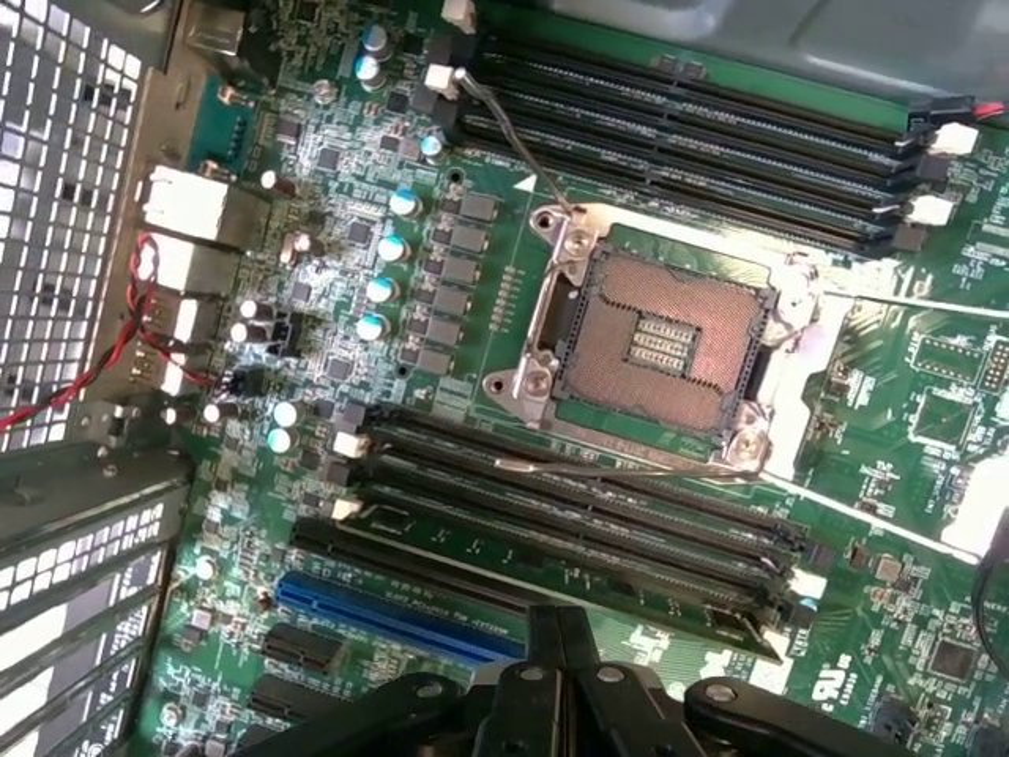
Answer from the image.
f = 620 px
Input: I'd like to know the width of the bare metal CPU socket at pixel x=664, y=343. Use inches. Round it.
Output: Approximately 2 inches.
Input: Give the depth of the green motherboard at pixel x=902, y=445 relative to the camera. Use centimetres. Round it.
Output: Approximately 20 centimetres.
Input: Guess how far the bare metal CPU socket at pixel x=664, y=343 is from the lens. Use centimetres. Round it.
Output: Approximately 20 centimetres.
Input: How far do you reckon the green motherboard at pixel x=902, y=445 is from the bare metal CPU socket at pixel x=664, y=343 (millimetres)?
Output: Approximately 83 millimetres.
